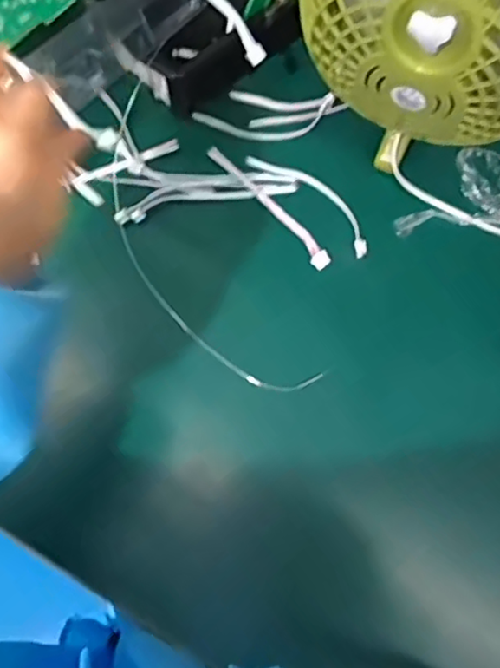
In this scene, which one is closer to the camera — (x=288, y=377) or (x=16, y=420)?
(x=16, y=420)

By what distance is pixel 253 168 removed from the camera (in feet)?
1.67

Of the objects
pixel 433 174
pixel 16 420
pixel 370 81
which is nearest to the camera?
pixel 16 420

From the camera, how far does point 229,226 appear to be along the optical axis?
0.49 meters

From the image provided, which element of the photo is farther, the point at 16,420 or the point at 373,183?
the point at 373,183

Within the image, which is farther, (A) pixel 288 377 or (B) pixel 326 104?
(B) pixel 326 104

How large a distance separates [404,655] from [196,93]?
0.47 metres

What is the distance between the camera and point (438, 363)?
1.592ft

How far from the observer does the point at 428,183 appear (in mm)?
503

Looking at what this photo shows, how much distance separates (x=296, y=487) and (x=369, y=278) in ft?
0.56

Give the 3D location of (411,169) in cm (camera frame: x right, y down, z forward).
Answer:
(13.2, -13.4, 50.1)

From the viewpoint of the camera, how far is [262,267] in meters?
0.48

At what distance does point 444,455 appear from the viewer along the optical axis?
471 millimetres

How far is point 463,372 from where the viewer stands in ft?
1.58

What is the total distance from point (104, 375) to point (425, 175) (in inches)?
11.80

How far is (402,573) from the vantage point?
1.467 ft

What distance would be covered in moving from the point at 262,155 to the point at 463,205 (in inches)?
6.72

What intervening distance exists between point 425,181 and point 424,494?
24.8 cm

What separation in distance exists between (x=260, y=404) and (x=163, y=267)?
12.9 centimetres

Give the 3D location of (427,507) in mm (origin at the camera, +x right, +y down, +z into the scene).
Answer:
(132, 128, 461)

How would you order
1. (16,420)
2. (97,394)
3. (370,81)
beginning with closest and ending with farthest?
1. (16,420)
2. (370,81)
3. (97,394)

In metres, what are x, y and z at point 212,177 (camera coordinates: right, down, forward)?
(-0.031, -0.128, 0.507)

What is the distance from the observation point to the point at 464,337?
483mm
